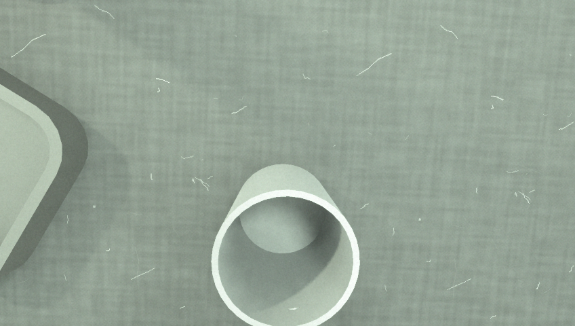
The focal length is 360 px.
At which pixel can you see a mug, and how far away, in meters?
(285, 251), 0.265 meters

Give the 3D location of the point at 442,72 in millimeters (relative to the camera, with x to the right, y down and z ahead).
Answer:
(111, -65, 258)

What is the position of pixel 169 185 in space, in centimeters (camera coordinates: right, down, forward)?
(-8.6, 1.7, 26.1)

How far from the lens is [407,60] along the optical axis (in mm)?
256

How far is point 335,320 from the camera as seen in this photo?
27.7 centimetres

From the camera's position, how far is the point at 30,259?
265mm

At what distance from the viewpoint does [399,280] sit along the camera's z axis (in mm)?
275

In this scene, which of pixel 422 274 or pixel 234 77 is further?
pixel 422 274

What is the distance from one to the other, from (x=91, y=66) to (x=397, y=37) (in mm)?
215

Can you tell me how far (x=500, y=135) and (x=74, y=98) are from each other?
30.8 cm

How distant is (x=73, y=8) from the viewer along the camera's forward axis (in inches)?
9.67

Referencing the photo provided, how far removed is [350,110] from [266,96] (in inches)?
2.41

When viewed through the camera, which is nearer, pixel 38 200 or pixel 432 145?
pixel 38 200

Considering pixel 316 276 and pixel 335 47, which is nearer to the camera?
pixel 316 276

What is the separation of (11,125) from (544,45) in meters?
0.381

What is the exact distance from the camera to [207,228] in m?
0.266

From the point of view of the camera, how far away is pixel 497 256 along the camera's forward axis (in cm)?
27.5

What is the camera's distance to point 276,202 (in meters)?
0.261
